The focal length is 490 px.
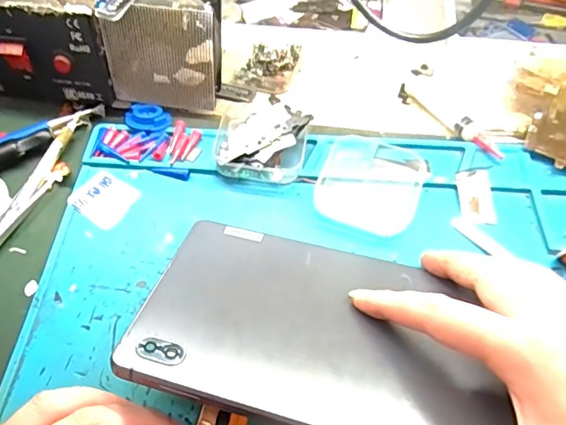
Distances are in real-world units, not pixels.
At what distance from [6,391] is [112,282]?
0.08 m

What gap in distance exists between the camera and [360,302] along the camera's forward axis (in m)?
0.26

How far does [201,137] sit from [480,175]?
19.4cm

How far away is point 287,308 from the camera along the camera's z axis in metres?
0.26

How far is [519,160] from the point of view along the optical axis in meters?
0.37

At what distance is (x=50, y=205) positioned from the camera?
325 millimetres

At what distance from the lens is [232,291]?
0.855ft

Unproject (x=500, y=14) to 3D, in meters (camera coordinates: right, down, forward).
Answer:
(0.189, -0.175, 0.483)

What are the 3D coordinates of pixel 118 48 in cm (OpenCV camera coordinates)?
(-11.8, -11.6, 34.7)

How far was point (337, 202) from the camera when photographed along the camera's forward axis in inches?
13.30

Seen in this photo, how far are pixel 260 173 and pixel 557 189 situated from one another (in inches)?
7.71

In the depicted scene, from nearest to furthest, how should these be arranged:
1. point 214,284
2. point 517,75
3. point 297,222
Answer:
point 214,284 → point 297,222 → point 517,75

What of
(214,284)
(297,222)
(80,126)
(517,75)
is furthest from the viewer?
(517,75)

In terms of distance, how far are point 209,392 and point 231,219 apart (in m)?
0.13

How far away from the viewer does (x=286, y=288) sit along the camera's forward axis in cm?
27.0

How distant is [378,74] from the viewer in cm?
42.8

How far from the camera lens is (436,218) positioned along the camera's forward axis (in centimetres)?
33.9

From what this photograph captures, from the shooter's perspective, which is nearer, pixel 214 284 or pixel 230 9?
pixel 214 284

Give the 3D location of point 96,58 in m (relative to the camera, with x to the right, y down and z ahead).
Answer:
(-0.134, -0.110, 0.346)

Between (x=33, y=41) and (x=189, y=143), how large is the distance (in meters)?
0.13

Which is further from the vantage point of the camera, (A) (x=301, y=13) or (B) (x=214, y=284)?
(A) (x=301, y=13)

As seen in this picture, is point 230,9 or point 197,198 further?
point 230,9

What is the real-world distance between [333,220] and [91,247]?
0.16 meters
